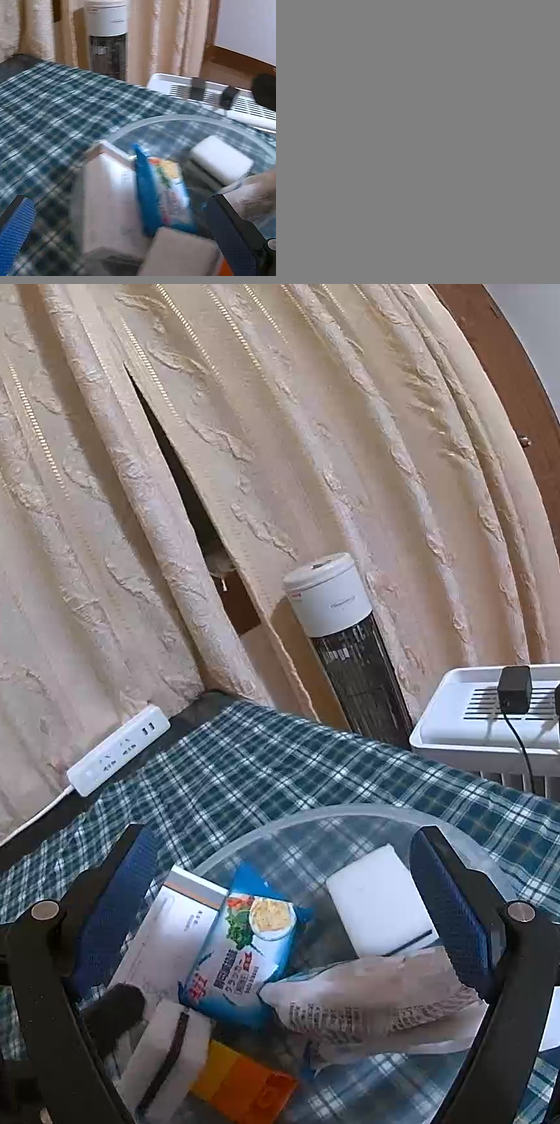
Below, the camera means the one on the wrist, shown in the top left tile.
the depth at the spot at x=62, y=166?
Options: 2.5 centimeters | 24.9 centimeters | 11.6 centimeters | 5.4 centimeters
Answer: 24.9 centimeters
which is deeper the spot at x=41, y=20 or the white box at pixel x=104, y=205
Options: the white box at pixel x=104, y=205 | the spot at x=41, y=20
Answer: the spot at x=41, y=20
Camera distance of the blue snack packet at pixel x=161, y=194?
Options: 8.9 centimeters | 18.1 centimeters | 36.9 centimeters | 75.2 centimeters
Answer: 18.1 centimeters
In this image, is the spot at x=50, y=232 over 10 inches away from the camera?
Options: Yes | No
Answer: No
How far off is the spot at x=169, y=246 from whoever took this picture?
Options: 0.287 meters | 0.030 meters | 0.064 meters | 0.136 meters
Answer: 0.136 meters
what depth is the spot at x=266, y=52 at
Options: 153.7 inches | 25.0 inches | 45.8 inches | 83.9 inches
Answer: 83.9 inches
